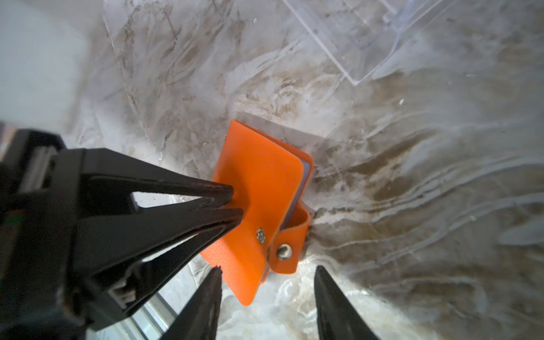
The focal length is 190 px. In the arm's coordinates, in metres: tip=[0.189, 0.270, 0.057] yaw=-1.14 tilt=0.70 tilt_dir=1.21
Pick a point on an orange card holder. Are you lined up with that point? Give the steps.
Orange card holder: pixel (265, 168)
Spot straight below the gripper: (290, 255)
Error right in the image ≈ -0.016 m
Error up in the image ≈ 0.051 m
Image right, in the arm's axes = (cos(yaw), sin(yaw)) = (cos(-1.14), sin(-1.14)) = (0.418, -0.909)
Image up, in the arm's axes = (-sin(yaw), cos(yaw)) = (0.909, 0.418)
Move = error right × image right + error up × image up = -0.016 × (0.418, -0.909) + 0.051 × (0.909, 0.418) = (0.040, 0.036) m
Target = tip + move = (0.189, 0.270) + (0.040, 0.036) = (0.229, 0.306) m
Length of the move = √(0.040² + 0.036²) = 0.054 m
Lined up (within 0.02 m)? 0.054 ≥ 0.02, so no
